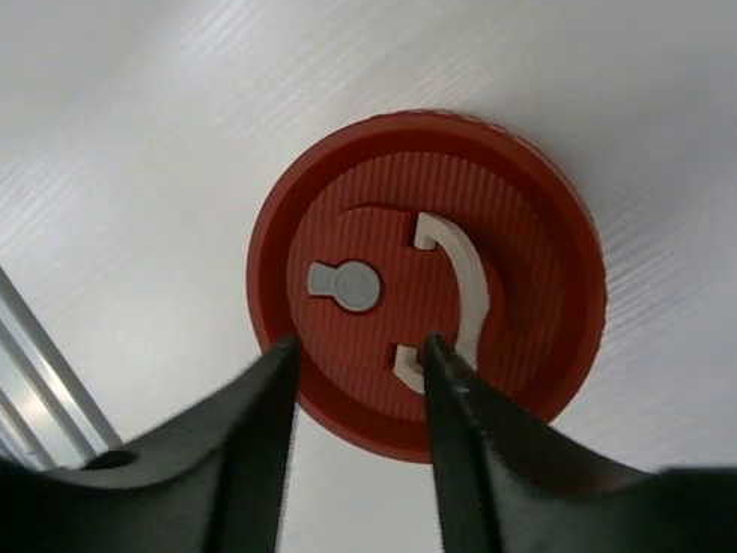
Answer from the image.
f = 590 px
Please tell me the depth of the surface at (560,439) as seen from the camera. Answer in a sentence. The estimated depth of the surface at (560,439) from the camera is 9 centimetres.
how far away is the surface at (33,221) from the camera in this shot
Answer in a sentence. From where the picture was taken, the surface at (33,221) is about 29 centimetres away.
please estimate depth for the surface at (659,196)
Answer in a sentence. Relative to the camera, the surface at (659,196) sits at a depth of 21 centimetres.
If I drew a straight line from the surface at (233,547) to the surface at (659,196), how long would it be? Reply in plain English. Straight-line distance, the surface at (233,547) to the surface at (659,196): 20 centimetres.
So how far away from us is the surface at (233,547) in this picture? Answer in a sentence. The camera's distance to the surface at (233,547) comes out to 7 centimetres.
